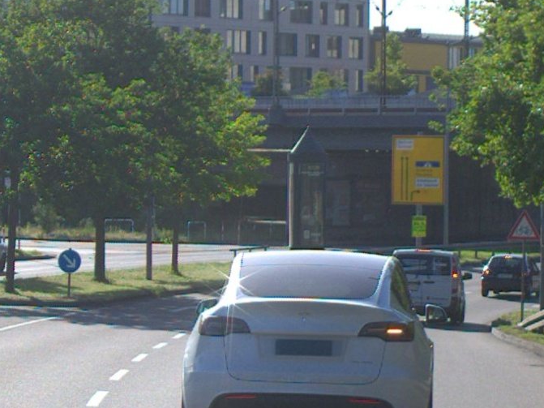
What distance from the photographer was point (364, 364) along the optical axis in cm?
2003

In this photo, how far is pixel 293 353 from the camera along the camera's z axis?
794 inches

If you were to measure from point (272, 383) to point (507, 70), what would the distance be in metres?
40.4

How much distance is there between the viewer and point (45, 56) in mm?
70545

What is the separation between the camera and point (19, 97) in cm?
7084

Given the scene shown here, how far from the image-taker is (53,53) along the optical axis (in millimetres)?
71138

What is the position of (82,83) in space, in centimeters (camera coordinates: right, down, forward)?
(-481, -304, 7037)

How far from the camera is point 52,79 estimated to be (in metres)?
71.1

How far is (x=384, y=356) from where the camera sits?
20.1 metres

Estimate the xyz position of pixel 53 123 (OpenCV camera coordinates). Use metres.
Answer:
(-5.53, -2.02, 70.09)

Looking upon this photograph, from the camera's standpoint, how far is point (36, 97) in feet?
230

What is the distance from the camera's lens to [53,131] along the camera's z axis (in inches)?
2744

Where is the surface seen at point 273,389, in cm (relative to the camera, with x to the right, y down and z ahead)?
(1, 133, 2000)
